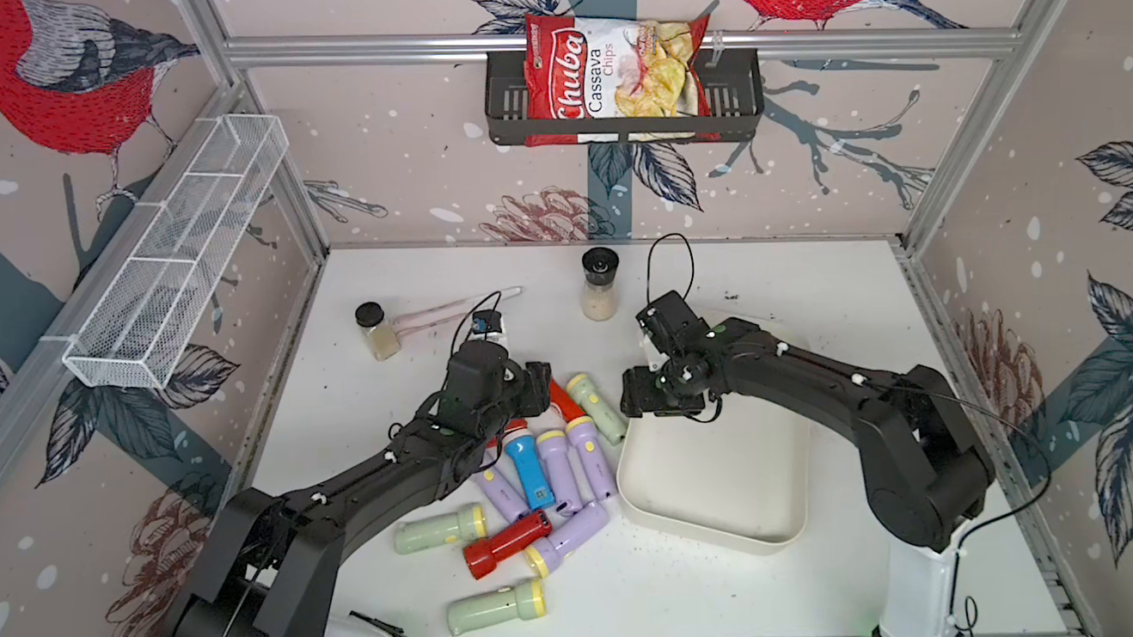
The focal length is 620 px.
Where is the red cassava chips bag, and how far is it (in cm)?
(576, 65), 88.6 cm
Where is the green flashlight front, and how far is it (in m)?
(527, 597), 0.781 m
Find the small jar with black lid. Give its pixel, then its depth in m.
(382, 337), 1.019 m
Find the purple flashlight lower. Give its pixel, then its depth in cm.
(568, 535), 83.9 cm
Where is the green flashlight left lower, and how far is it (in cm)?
(469, 521), 84.7 cm
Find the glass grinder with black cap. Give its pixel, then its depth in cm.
(598, 264), 104.9 cm
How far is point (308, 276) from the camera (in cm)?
125.8
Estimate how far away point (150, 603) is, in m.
0.803
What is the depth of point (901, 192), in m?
1.196
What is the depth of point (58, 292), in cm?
68.0
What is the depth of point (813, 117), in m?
1.082
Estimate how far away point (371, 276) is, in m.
1.215
